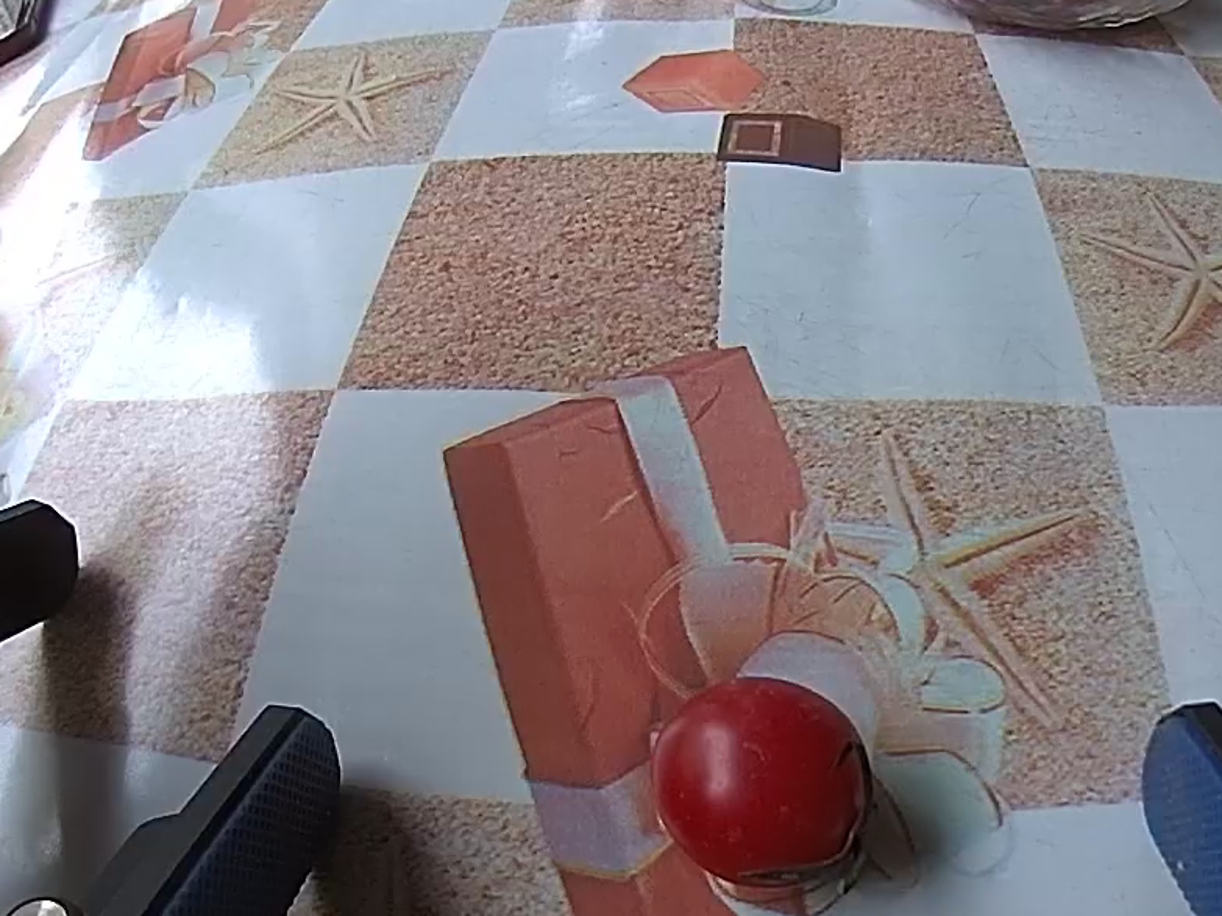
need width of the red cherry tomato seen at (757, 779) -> 2.3 cm
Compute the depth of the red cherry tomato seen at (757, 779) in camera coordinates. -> 9.3 cm
